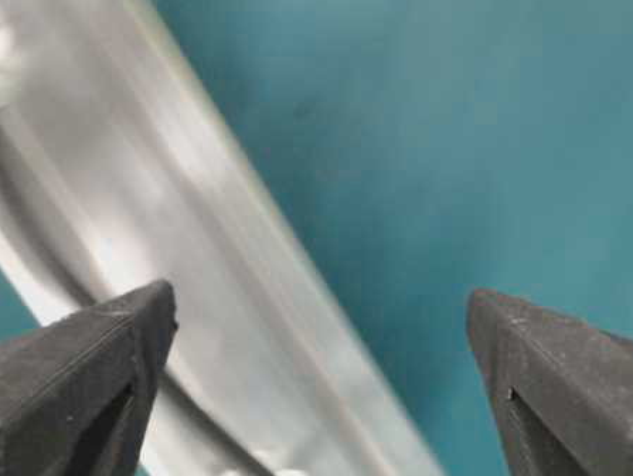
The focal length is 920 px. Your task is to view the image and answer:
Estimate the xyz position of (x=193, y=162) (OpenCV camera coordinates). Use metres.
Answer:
(-0.030, -0.018, 0.225)

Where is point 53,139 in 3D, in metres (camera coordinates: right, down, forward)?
(-0.062, -0.023, 0.218)

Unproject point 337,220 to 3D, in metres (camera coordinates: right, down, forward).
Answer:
(0.006, -0.005, 0.265)

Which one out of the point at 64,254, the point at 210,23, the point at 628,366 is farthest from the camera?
the point at 210,23

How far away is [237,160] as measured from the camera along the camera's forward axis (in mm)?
228

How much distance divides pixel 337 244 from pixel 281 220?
0.059ft

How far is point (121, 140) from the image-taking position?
0.727ft

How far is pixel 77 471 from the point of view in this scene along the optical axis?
123mm

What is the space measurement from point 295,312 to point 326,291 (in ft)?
0.11

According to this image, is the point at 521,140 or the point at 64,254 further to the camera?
the point at 521,140

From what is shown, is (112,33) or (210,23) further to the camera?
(210,23)

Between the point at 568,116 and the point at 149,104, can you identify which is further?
the point at 568,116

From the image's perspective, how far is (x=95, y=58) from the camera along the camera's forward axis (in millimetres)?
221

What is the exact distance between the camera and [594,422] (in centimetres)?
10.3

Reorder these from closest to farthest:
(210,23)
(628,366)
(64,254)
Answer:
(628,366) < (64,254) < (210,23)

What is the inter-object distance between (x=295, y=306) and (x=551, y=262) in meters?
0.09

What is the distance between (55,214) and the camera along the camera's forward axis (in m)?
0.22

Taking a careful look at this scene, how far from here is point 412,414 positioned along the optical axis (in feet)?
0.88

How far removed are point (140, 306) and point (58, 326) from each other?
16 mm

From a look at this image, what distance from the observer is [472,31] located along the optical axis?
278 mm

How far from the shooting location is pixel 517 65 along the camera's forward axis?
28.1cm

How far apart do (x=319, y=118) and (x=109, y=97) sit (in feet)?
0.22

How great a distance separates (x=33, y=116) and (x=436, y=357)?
0.431 ft
